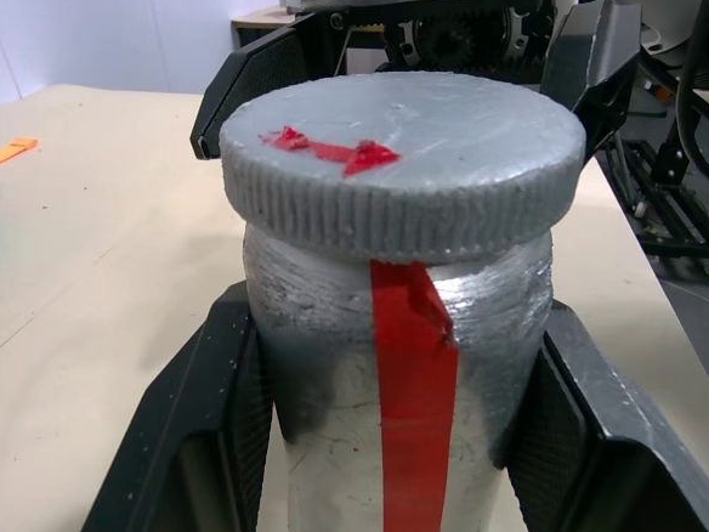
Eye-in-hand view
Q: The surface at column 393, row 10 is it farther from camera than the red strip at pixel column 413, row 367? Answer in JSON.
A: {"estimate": true}
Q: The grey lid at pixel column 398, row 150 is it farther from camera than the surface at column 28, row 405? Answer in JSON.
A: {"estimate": false}
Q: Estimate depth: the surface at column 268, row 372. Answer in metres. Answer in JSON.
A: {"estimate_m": 0.074}
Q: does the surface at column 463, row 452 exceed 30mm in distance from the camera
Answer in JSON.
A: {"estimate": true}
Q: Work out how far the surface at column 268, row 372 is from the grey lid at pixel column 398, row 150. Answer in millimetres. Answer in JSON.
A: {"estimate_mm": 39}
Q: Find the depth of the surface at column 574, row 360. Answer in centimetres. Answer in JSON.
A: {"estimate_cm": 6.6}
